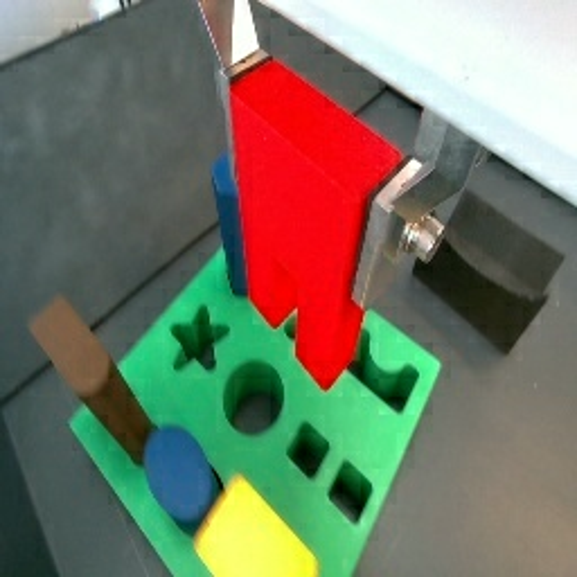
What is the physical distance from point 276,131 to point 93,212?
0.336 meters

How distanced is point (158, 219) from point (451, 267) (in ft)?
1.099

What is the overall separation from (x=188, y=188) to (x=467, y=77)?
407mm

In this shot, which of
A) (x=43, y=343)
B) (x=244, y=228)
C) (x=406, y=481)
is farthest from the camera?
(x=406, y=481)

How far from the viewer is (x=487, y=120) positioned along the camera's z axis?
2.60 inches

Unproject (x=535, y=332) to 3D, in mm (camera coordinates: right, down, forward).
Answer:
(276, 34, 381)

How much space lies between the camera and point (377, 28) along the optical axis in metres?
0.076

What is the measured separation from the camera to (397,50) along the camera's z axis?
75 millimetres

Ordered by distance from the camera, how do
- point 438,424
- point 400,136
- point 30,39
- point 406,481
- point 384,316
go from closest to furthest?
point 406,481
point 438,424
point 384,316
point 400,136
point 30,39

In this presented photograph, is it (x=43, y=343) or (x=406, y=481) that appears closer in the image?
(x=43, y=343)

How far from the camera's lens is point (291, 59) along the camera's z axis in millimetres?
502

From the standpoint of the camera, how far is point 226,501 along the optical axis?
0.551 ft

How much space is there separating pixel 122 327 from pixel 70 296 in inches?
2.32

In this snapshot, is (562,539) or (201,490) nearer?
(201,490)

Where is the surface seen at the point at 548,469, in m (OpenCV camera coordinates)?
(0.241, 0.121, 0.315)

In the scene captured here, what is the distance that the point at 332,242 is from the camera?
0.413 feet

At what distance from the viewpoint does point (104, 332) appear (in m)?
0.392

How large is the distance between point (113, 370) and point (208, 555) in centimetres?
9.9

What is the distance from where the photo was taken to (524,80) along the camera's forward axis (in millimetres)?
60

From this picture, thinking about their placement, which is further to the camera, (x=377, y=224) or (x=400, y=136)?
(x=400, y=136)

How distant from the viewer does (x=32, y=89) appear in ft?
1.170

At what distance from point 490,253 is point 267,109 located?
0.388m

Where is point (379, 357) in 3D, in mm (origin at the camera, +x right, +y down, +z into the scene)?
(88, 45, 316)
